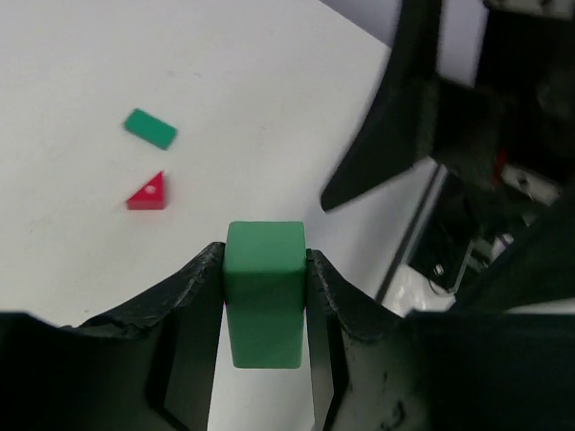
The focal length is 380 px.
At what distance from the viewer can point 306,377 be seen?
0.439 m

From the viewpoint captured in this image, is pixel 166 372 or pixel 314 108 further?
pixel 314 108

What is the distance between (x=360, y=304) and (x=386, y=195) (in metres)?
0.482

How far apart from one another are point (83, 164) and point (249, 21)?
340mm

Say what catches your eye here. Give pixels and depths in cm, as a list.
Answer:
- flat green block [150,128]: 47.4 cm
- green wood block [264,291]: 13.6 cm

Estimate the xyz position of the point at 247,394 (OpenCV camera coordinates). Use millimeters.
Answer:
(-45, 199, 416)

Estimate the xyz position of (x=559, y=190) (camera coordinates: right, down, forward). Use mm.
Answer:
(124, -11, 172)

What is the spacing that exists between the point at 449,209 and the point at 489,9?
398mm

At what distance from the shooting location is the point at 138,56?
1.701 feet

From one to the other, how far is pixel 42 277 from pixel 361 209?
1.312 feet

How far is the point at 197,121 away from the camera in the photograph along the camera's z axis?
51.0 cm

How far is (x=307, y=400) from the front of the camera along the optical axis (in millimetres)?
430

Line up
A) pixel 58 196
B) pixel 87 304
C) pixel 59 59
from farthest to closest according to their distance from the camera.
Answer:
pixel 59 59 → pixel 58 196 → pixel 87 304

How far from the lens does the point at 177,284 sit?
10.1 cm

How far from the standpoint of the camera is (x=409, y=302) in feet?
1.636

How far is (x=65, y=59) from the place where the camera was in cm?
48.9

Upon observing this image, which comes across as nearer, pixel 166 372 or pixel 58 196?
pixel 166 372

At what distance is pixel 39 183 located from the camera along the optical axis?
1.411ft
